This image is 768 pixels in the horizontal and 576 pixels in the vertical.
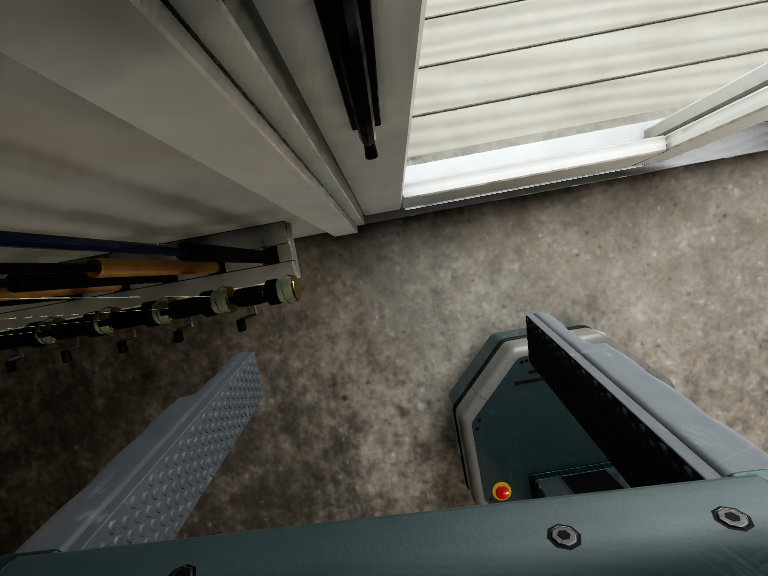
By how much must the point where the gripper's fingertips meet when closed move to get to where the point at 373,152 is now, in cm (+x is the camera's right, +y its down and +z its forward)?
(-1.6, -18.8, 28.5)

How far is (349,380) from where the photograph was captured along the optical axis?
1.35m

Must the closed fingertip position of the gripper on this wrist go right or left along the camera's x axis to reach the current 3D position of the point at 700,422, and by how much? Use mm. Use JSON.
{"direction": "right", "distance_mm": 72}

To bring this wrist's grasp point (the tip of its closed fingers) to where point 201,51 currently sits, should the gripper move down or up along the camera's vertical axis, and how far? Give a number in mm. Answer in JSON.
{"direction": "up", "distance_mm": 169}

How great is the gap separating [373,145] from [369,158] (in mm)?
15

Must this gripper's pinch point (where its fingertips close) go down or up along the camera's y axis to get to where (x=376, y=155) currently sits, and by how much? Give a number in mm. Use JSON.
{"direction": "up", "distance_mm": 185}

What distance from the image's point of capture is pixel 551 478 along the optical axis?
106.8 centimetres

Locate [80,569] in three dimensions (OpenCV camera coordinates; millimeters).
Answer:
(-50, 46, 71)

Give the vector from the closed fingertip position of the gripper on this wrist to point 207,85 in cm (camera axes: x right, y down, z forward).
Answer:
(-11.1, -15.6, 5.5)

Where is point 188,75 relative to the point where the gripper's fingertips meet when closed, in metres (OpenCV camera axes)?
(-0.115, -0.154, 0.040)

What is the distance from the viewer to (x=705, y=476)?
0.281 feet

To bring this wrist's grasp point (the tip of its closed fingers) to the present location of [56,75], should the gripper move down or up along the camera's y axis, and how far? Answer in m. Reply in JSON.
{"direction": "up", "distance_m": 0.143}

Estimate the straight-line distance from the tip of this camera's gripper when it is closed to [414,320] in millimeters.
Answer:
1138

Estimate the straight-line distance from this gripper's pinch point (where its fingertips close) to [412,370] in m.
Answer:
1.17

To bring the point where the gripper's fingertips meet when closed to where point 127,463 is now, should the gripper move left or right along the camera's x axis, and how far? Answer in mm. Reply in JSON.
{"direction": "left", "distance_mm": 76}

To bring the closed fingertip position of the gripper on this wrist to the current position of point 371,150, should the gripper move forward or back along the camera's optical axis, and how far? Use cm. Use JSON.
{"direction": "forward", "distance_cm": 28.4}

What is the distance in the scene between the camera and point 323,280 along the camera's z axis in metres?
1.34

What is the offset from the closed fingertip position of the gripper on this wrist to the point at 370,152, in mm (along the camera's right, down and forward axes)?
(-19, -188, 284)

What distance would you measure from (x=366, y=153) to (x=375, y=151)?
0.01 m
